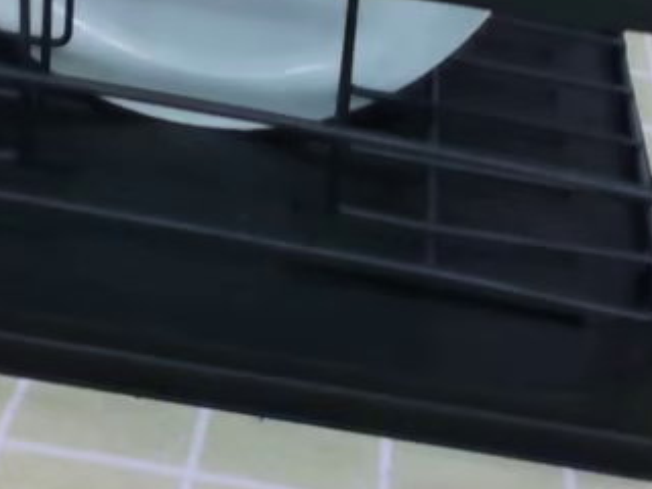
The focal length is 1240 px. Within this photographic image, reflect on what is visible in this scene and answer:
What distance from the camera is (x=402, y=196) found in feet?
1.229

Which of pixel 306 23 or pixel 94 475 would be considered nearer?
pixel 94 475

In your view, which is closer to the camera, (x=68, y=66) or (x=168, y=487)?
(x=168, y=487)

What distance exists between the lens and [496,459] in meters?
0.323

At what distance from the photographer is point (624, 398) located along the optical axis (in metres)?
0.327

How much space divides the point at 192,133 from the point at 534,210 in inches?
4.25

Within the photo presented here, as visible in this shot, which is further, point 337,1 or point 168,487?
point 337,1

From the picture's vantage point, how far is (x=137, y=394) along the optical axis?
1.040 ft

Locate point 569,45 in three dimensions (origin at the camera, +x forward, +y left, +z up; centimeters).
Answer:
(45.0, -8.7, 7.1)

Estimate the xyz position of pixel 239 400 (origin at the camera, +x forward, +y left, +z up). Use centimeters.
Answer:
(31.9, 2.2, -4.0)

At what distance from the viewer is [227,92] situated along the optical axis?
393mm

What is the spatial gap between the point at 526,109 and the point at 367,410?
14.2 cm

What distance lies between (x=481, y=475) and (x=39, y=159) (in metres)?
0.157

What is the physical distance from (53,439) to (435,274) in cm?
11.3

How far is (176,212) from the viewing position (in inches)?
14.08

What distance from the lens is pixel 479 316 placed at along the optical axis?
0.342 m

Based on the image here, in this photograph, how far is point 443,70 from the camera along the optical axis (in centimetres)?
42.7

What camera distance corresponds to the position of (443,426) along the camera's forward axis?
0.320 meters

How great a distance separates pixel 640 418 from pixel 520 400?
0.101ft

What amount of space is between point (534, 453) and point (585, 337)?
0.037 m

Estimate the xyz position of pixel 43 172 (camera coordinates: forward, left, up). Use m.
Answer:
(0.361, 0.083, 0.021)
